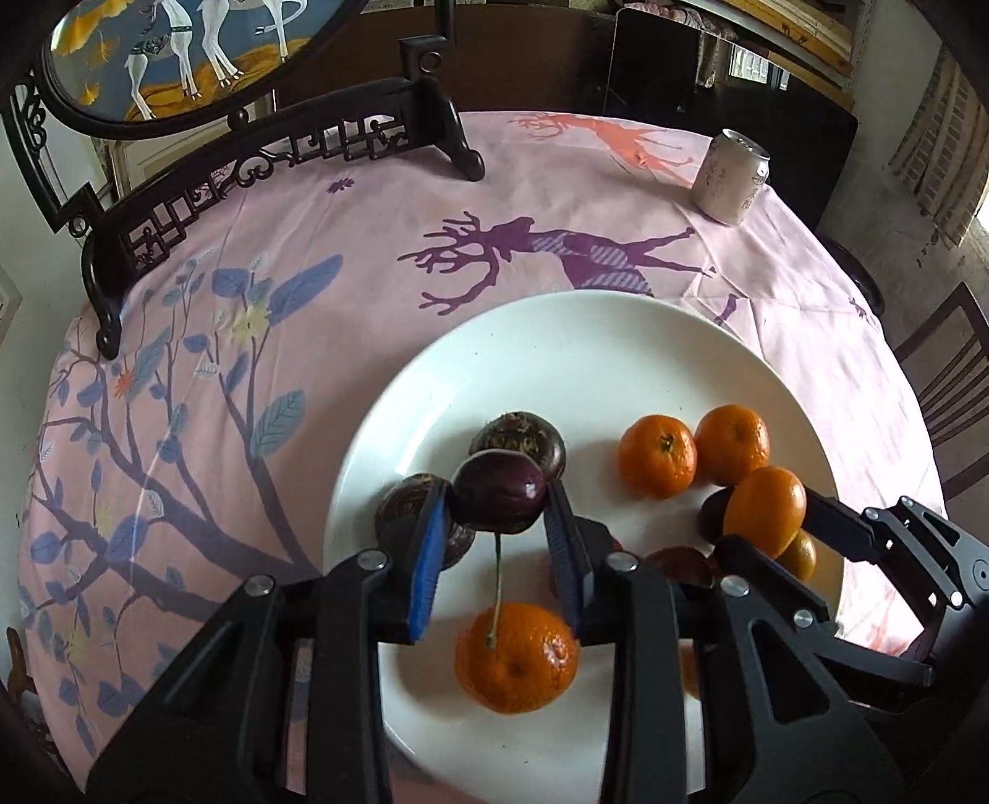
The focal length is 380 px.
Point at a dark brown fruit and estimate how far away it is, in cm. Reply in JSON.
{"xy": [520, 431], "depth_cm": 15.6}
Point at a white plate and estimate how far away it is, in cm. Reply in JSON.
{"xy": [592, 361], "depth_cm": 19.4}
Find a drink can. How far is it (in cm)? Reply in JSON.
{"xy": [733, 174], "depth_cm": 25.8}
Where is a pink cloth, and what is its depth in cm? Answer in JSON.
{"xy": [190, 456], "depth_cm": 16.9}
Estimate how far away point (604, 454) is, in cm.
17.8
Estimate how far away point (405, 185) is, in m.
0.293
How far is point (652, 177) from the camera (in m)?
0.334
